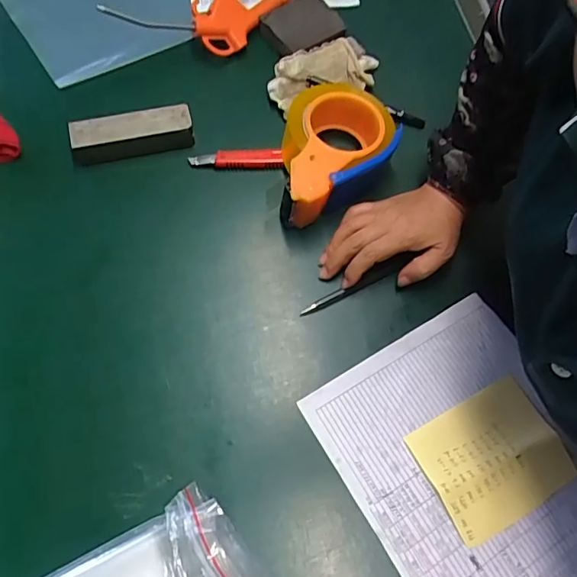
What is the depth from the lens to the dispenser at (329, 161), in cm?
49.8
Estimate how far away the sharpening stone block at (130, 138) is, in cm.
51.1
